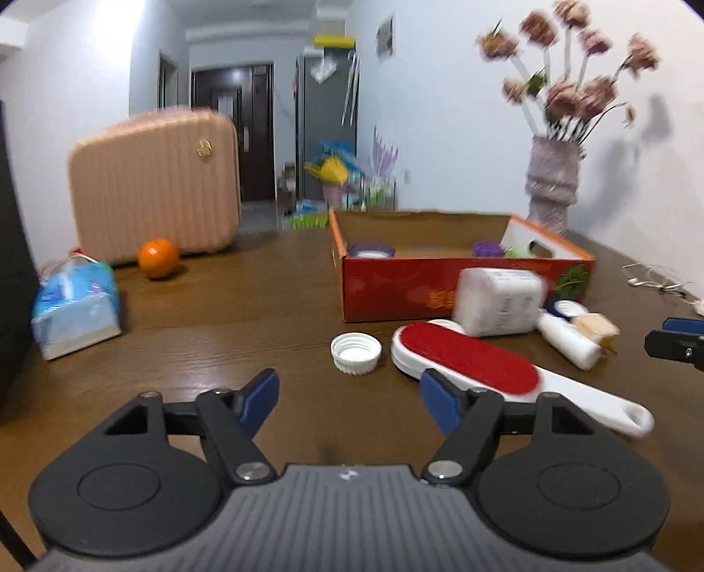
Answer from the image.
The distance from the camera to the white square bottle at <500, 301> is 0.288 m.
Between the blue tissue pack at <75, 308> and the white screw cap at <357, 352>, the distance is 0.296 m.
Measured in 3D, the distance from the small white spray bottle at <568, 339> to the red cardboard box at <396, 286> is 0.183 m.
The small white spray bottle at <568, 339> has a depth from the camera of 0.268 m.
The distance from the camera to the red lint brush at <471, 361> comes out to 0.238 m.
Between the red cardboard box at <396, 286> and the pink suitcase at <154, 185>, the one closer to the camera is the red cardboard box.
The blue tissue pack at <75, 308> sits 0.254 m from the camera.
Of the point at <300, 89> and the white screw cap at <357, 352>, nearest the camera position is the white screw cap at <357, 352>.
